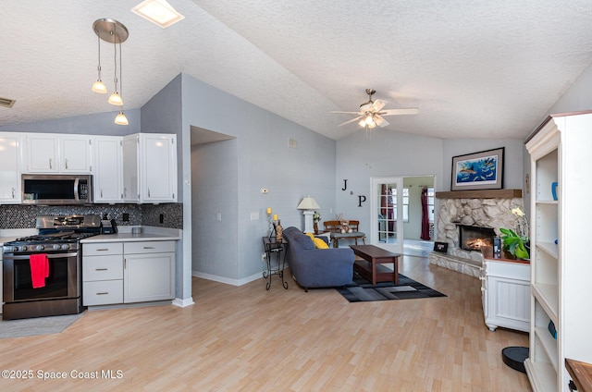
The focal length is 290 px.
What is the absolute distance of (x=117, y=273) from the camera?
3709 mm

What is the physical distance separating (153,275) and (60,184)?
5.70ft

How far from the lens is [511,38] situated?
223 centimetres

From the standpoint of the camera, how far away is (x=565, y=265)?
1590mm

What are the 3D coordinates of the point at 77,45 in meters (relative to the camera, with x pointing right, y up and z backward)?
(-2.09, 1.44, -2.81)

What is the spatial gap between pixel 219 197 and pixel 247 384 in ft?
10.3

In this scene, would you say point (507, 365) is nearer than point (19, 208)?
Yes

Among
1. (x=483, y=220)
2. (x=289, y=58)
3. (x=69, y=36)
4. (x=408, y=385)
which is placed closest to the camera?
(x=408, y=385)

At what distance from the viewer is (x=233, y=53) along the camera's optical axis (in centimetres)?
362

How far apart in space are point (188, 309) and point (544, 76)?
4.64 m

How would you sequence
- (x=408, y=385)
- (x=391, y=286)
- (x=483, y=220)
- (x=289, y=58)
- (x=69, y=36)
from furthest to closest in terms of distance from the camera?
(x=483, y=220), (x=391, y=286), (x=289, y=58), (x=69, y=36), (x=408, y=385)

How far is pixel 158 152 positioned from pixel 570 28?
13.7 ft

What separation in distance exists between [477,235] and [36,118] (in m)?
7.69

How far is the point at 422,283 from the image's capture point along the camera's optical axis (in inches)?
192

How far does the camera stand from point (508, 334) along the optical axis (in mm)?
3037

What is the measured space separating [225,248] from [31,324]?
2446 millimetres

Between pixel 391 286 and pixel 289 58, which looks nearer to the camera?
pixel 289 58

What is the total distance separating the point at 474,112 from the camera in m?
4.24

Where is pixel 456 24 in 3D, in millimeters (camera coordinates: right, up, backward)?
(1208, 1291, -2211)

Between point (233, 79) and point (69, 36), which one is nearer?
point (69, 36)

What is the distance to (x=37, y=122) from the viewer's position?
13.4 ft

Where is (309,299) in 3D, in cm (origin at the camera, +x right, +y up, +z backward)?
(19, -145, -414)

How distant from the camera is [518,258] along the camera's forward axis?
305 centimetres
